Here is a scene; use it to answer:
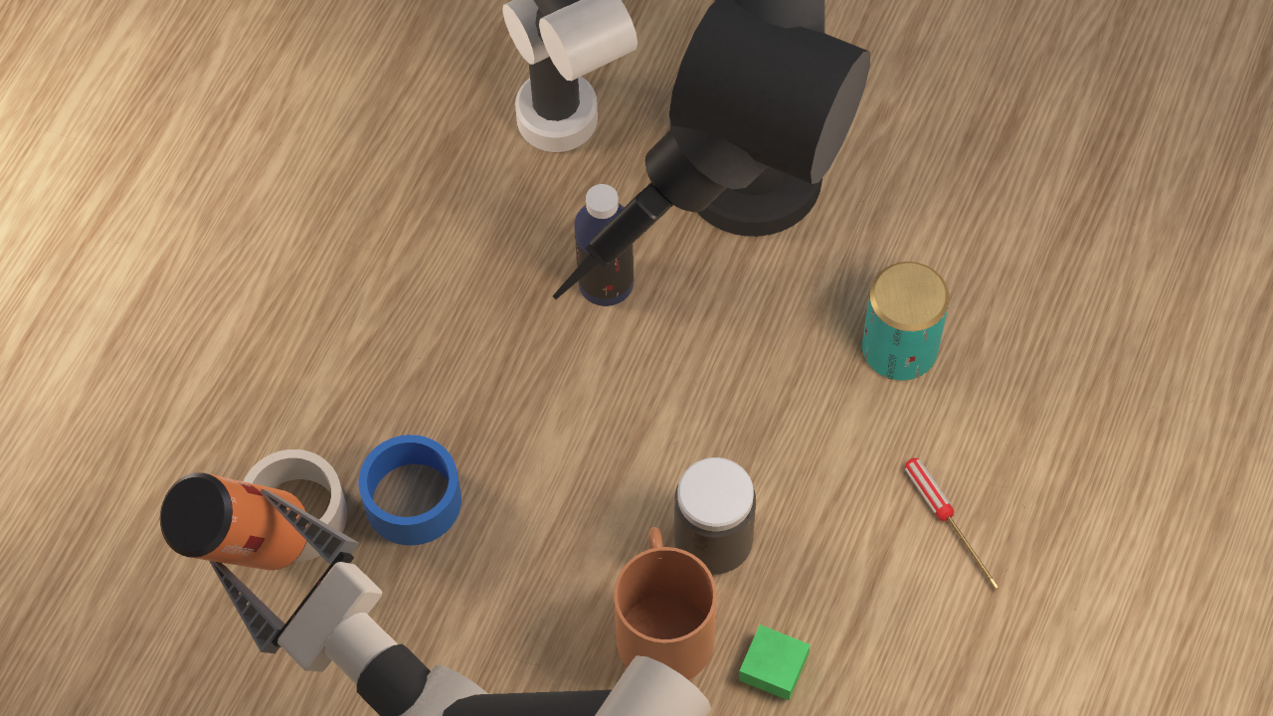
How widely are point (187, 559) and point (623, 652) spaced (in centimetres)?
42.1

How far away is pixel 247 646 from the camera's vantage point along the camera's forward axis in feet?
7.088

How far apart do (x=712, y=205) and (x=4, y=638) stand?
31.10 inches

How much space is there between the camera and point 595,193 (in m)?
2.193

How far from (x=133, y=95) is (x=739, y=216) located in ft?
2.119

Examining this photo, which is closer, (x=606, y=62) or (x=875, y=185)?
(x=606, y=62)

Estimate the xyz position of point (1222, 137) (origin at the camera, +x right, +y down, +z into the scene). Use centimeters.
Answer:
(59.7, -22.4, 240.1)

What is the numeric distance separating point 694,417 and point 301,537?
1.608ft

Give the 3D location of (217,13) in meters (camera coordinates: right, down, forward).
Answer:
(-0.442, -0.363, 2.488)

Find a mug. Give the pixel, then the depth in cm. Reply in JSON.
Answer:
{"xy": [665, 609], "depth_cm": 216.8}

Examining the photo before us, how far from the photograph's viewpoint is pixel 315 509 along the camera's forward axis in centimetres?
222.3

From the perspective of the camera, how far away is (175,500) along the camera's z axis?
72.10 inches

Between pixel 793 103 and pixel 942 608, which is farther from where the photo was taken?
pixel 942 608

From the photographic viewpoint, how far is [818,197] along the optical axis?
93.24 inches

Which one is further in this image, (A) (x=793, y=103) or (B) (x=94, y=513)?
(B) (x=94, y=513)

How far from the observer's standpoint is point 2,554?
7.237 feet

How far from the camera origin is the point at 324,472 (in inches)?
86.15

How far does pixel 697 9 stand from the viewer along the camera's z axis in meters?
2.483
